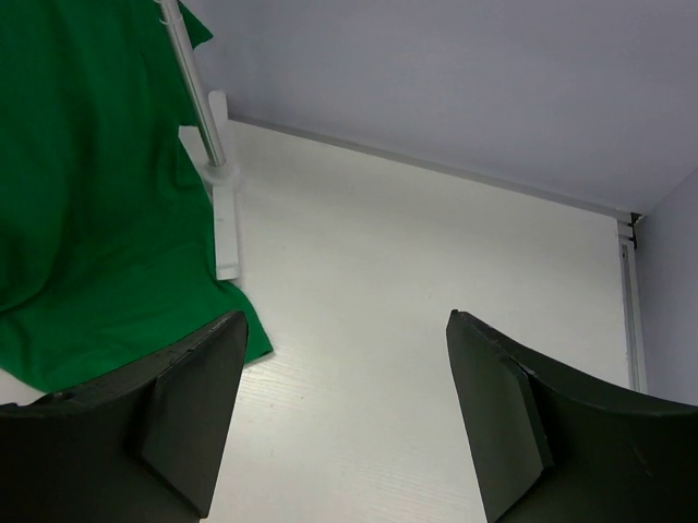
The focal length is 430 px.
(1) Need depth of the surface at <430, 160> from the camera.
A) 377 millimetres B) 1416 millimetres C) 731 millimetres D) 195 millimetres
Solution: C)
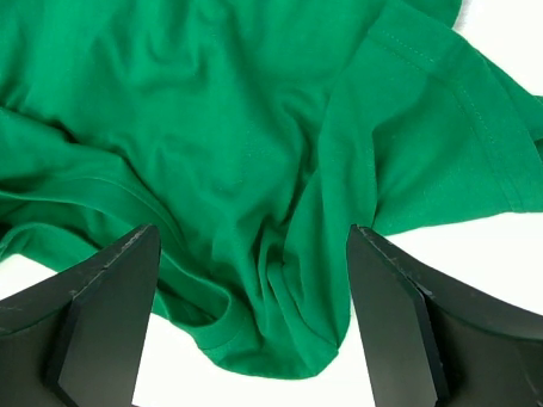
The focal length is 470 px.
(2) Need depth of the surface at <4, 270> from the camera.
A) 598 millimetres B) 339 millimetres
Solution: B)
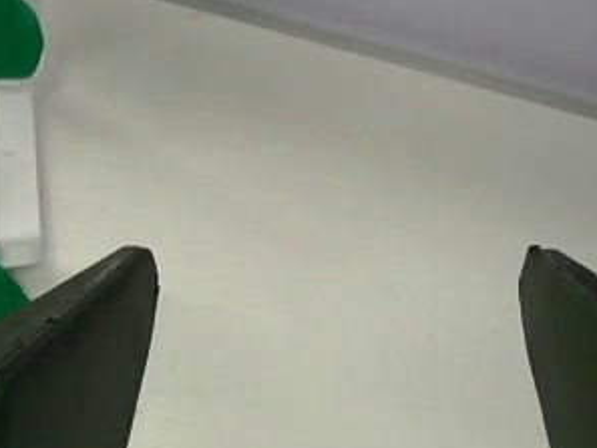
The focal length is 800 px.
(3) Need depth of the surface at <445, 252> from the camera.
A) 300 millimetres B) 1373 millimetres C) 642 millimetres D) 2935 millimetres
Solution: C)
